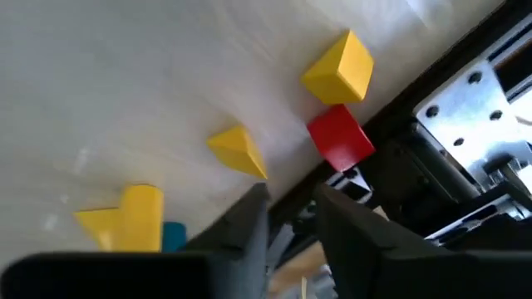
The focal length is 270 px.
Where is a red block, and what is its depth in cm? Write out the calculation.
Pixel: (340, 136)
Edges: (322, 113), (356, 163)
Apparent span = √((356 − 322)² + (163 − 113)²) = 60 px
True span ≈ 4.1 cm
Distance = focal length × true span ÷ apparent span = 270 × 4.1 ÷ 60 = 18.4 cm
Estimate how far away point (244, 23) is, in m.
0.14
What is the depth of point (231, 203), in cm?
23.7
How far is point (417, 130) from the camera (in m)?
0.18
